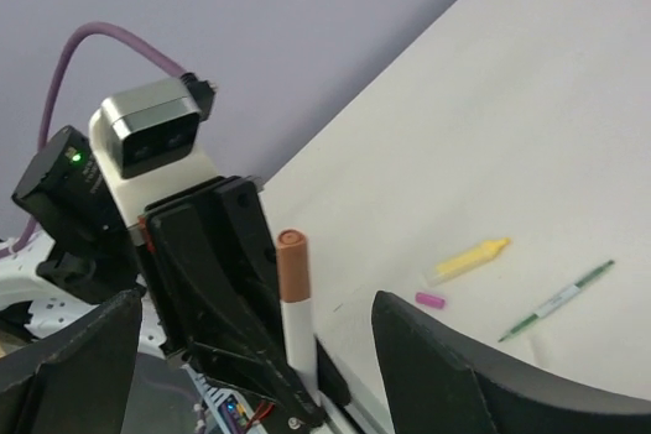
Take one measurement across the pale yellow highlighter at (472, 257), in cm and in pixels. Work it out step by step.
True size ≈ 10.1 cm
Edges: (427, 279), (509, 240)
Size in pixels = √((509 - 427)² + (279 - 240)²) = 91 px
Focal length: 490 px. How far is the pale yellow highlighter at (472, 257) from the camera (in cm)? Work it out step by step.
Depth = focal length · true size / size in pixels = 490 · 10.1 / 91 = 54.4 cm
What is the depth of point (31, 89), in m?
0.608
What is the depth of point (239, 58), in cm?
72.7
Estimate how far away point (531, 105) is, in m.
0.634
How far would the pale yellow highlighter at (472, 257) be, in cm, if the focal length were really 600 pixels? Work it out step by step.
Depth = focal length · true size / size in pixels = 600 · 10.1 / 91 = 66.6 cm
